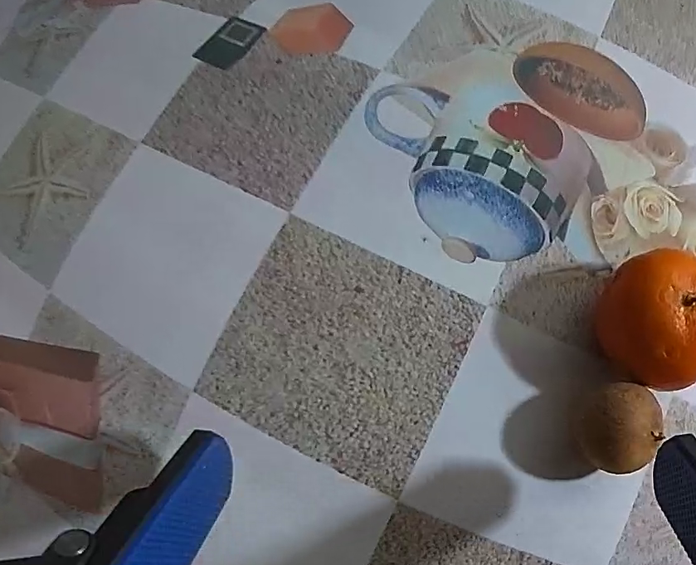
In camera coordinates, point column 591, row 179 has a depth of 15.3 cm.
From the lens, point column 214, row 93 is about 17.4 cm away.
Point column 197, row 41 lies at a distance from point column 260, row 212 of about 8.4 cm.
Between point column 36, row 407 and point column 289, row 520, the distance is 9.3 cm.
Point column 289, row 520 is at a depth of 13.2 cm.
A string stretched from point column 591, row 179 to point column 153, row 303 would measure 14.7 cm.
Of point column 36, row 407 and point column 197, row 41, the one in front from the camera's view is point column 36, row 407.
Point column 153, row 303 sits 15.3 cm from the camera.
